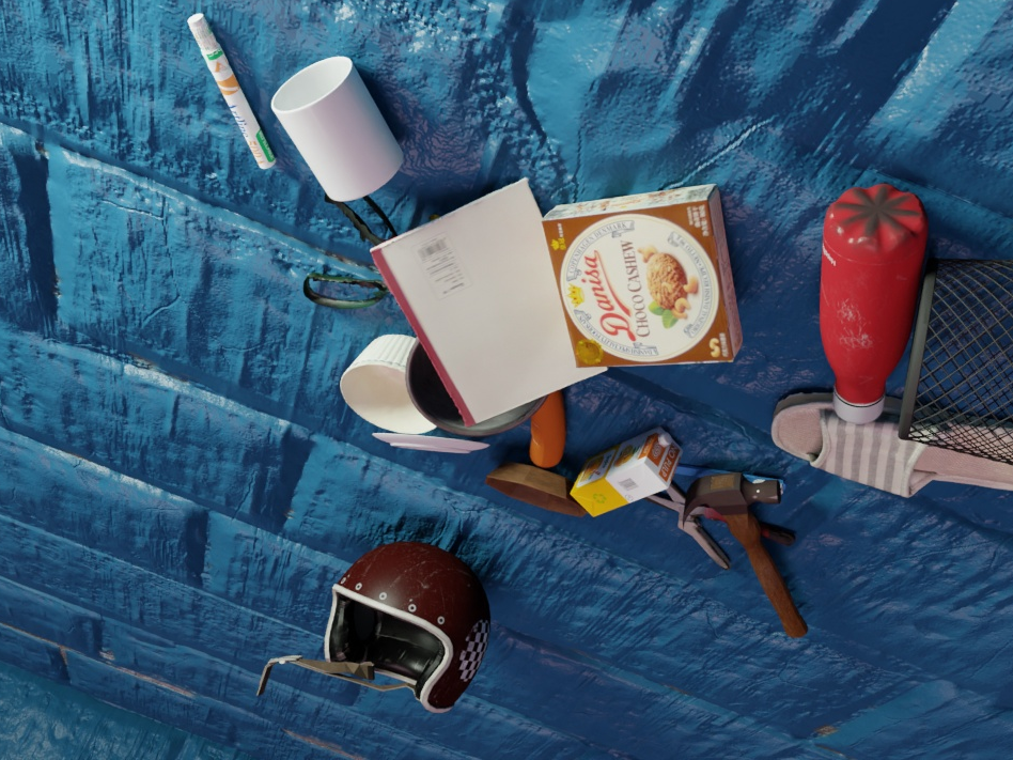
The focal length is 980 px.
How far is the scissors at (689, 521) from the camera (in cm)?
115.5
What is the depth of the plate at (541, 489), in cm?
114.9
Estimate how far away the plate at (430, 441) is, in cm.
112.2
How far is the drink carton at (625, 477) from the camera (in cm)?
107.2
